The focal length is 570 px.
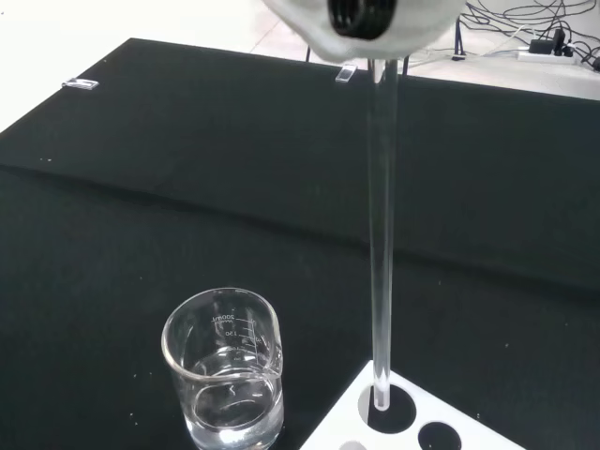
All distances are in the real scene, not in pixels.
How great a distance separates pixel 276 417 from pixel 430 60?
2.431 metres

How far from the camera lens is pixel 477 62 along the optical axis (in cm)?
254.2

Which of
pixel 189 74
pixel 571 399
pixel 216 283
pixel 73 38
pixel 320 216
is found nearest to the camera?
pixel 571 399

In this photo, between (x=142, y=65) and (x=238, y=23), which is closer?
(x=142, y=65)

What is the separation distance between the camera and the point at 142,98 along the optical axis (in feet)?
2.436

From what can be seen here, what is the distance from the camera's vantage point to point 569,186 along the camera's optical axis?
1.915 feet

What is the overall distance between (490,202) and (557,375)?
0.656 ft

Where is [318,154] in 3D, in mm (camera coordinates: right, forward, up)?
(17, 639, 80)

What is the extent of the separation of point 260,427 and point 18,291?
264mm

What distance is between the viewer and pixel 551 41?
8.642 feet

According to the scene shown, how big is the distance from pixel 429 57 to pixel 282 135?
210.9 cm

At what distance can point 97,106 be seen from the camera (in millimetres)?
731

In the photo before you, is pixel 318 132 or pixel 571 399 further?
pixel 318 132

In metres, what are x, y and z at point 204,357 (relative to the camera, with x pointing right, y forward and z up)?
(-0.066, 0.386, -0.089)

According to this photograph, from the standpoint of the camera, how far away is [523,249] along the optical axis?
1.697 ft

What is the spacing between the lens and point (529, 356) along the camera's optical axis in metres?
0.432

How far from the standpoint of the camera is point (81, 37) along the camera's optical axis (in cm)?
258.7

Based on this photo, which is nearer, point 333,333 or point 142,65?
point 333,333

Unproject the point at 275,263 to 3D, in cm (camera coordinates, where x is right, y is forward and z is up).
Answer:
(-2.5, 51.2, -3.4)

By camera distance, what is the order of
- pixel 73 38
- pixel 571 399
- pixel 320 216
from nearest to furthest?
1. pixel 571 399
2. pixel 320 216
3. pixel 73 38

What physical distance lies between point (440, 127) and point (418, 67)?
1.977m

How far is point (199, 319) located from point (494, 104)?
0.505 meters

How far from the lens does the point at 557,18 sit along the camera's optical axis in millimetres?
2791
